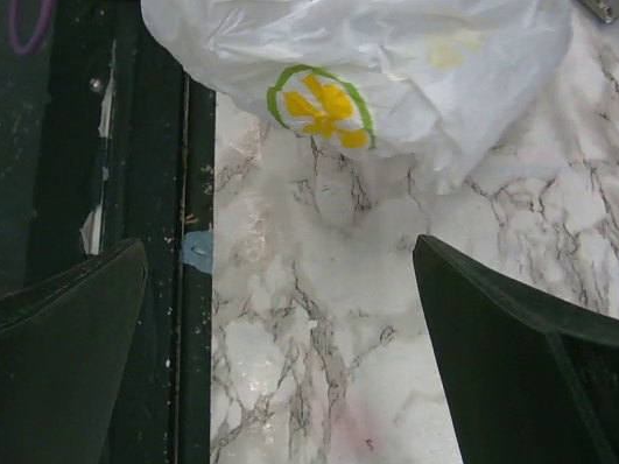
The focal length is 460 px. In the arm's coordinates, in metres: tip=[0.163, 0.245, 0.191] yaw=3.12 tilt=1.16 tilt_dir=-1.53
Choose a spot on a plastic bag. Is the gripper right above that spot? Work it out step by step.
Plastic bag: at (385, 30)
Where the gripper would land: (322, 288)
Gap right in the picture ≈ 0.041 m
Gap up in the picture ≈ 0.090 m
Picture right, in the arm's axes = (cos(yaw), sin(yaw)) = (cos(3.12), sin(3.12)) = (-1.000, 0.022)
Picture up, in the arm's axes = (-sin(yaw), cos(yaw)) = (-0.022, -1.000)
Move = gap right × picture right + gap up × picture up = 0.041 × (-1.000, 0.022) + 0.090 × (-0.022, -1.000) = (-0.043, -0.089) m
Goal = tip + move = (0.163, 0.245) + (-0.043, -0.089) = (0.120, 0.156) m
Distance to move = √((-0.043)² + (-0.089)²) = 0.099 m
Lined up (within 0.02 m)? 0.099 ≥ 0.02, so no
